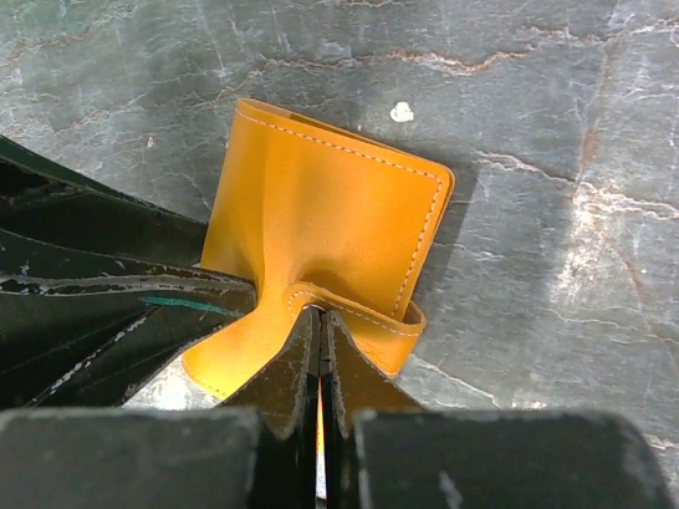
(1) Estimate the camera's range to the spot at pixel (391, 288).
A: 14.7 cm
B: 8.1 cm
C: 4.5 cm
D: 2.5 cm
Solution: A: 14.7 cm
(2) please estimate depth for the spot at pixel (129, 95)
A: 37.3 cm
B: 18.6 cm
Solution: B: 18.6 cm
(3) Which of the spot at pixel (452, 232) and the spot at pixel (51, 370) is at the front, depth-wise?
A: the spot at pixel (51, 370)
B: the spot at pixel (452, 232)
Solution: A: the spot at pixel (51, 370)
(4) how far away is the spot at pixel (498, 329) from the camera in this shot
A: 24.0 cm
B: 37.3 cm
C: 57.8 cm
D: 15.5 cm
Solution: D: 15.5 cm
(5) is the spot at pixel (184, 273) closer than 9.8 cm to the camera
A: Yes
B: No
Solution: B: No
